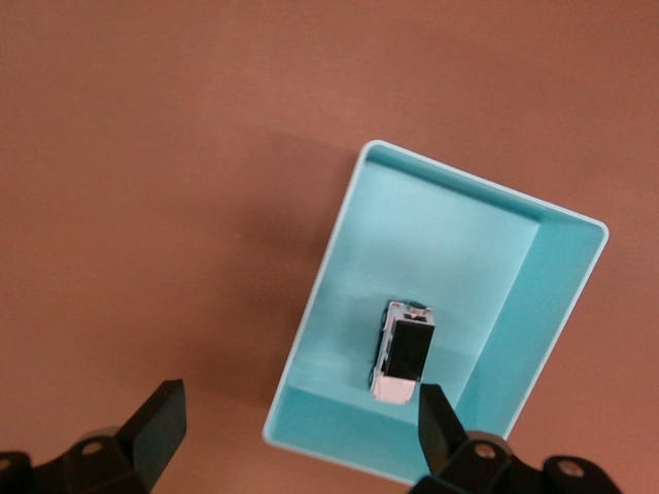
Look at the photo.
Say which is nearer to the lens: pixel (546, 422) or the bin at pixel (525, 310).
the bin at pixel (525, 310)
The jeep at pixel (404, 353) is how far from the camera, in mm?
about 436 mm
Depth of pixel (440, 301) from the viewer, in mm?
about 477 mm
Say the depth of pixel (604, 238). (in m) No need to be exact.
about 0.36 m
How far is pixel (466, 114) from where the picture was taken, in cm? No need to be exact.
about 43 cm
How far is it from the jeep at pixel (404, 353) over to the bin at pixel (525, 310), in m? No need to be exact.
about 0.14 m
